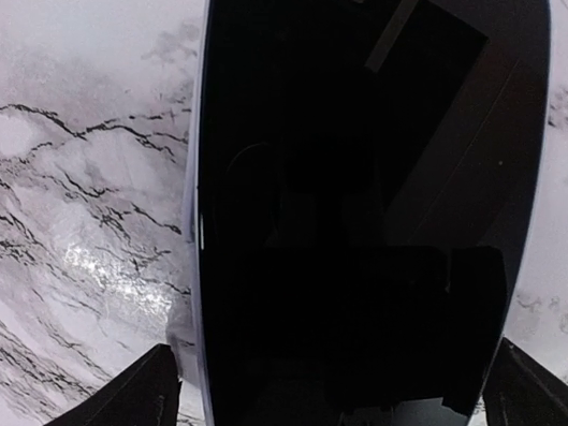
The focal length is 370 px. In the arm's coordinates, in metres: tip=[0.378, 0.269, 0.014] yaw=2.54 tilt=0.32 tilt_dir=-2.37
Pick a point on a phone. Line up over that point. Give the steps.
Phone: at (372, 98)
Where the gripper would land: (332, 369)
Error right in the image ≈ 0.009 m
Error up in the image ≈ 0.072 m
Image right, in the arm's axes = (cos(yaw), sin(yaw)) = (cos(2.54), sin(2.54)) = (-0.824, 0.566)
Image up, in the arm's axes = (-sin(yaw), cos(yaw)) = (-0.566, -0.824)
Move = error right * image right + error up * image up = 0.009 * (-0.824, 0.566) + 0.072 * (-0.566, -0.824) = (-0.048, -0.054) m
New position = tip + move = (0.378, 0.269) + (-0.048, -0.054) = (0.330, 0.215) m
Length of the move = sqrt((-0.048)^2 + (-0.054)^2) = 0.072 m
Lined up before the move (within 0.02 m)? 0.072 >= 0.02, so no
